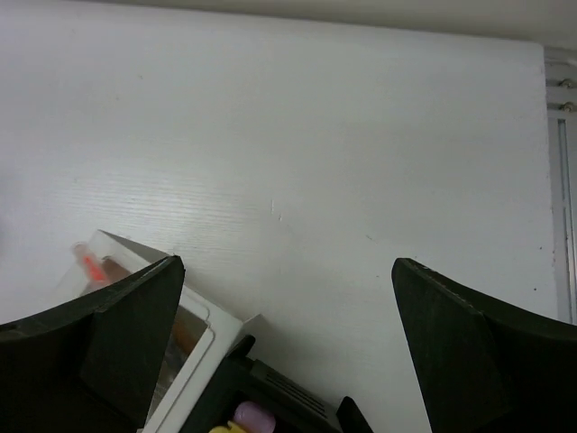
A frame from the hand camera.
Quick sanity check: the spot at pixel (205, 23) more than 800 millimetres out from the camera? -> Nope.
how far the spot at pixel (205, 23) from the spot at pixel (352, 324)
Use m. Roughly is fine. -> 0.37 metres.
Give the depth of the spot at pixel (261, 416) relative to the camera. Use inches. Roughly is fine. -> 8 inches.
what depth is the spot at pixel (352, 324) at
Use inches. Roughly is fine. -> 13 inches.
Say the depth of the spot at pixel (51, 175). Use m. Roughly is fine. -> 0.37 metres.
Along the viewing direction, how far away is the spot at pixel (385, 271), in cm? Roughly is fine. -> 34 centimetres.
